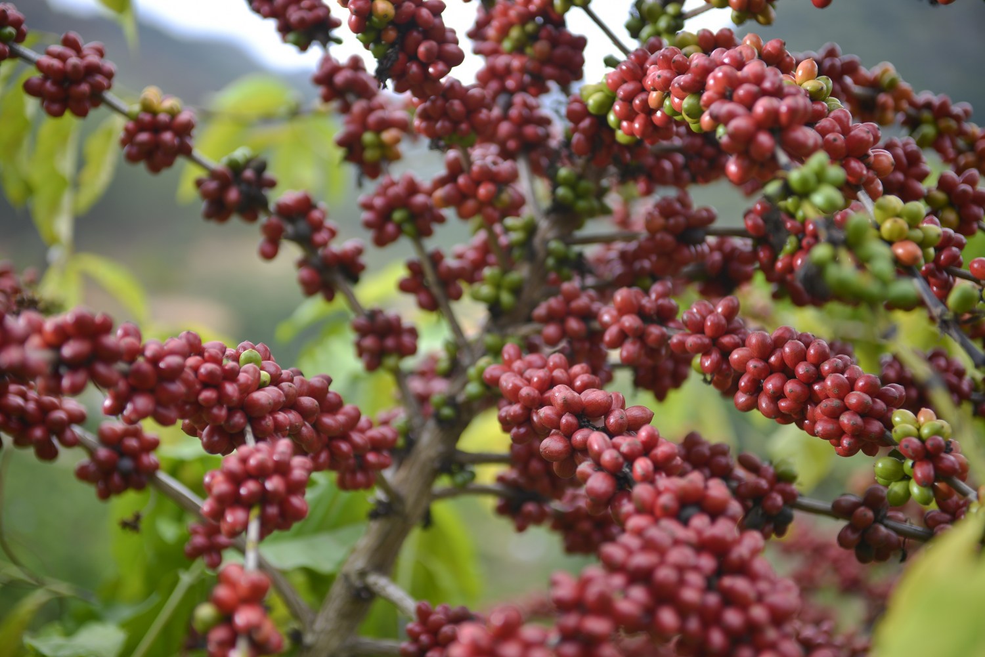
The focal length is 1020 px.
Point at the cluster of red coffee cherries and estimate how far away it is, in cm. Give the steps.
Location: (258, 489)
Edges: (202, 514), (310, 464)
Size in pixels = √((310 − 202)² + (514 − 464)²) = 119 px
Actual size ≈ 5.8 cm
Depth = focal length × actual size / size in pixels = 1020 × 5.8 / 119 = 49.7 cm
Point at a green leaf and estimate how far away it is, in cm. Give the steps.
Location: (54, 179)
Edges: (51, 245), (56, 118)
Size in pixels = √((56 − 51)² + (245 − 118)²) = 127 px
Actual size ≈ 10.8 cm
Depth = focal length × actual size / size in pixels = 1020 × 10.8 / 127 = 86.7 cm
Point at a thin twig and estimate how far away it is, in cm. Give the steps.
Location: (111, 104)
Edges: (9, 43), (216, 165)
Size in pixels = √((216 − 9)² + (165 − 43)²) = 240 px
Actual size ≈ 15.6 cm
Depth = focal length × actual size / size in pixels = 1020 × 15.6 / 240 = 66.3 cm
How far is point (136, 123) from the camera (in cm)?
66.4
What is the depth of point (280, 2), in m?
0.671
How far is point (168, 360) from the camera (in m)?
0.498
